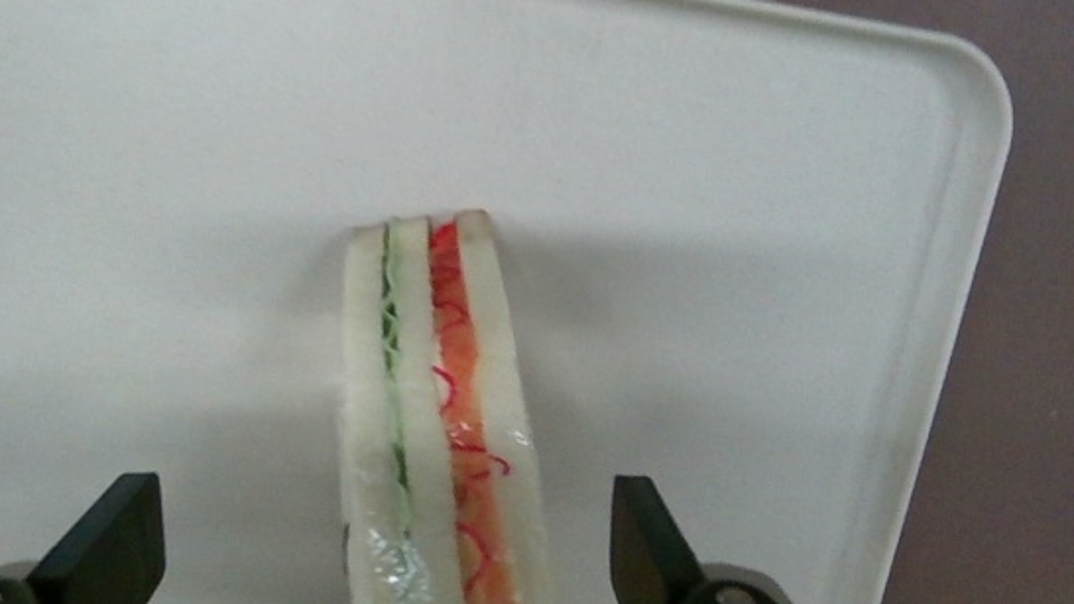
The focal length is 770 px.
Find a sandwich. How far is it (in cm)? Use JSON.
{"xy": [435, 449], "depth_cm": 18.2}
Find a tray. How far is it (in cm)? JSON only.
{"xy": [113, 154], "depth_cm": 24.2}
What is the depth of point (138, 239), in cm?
24.8
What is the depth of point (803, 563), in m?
0.289
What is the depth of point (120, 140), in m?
0.241
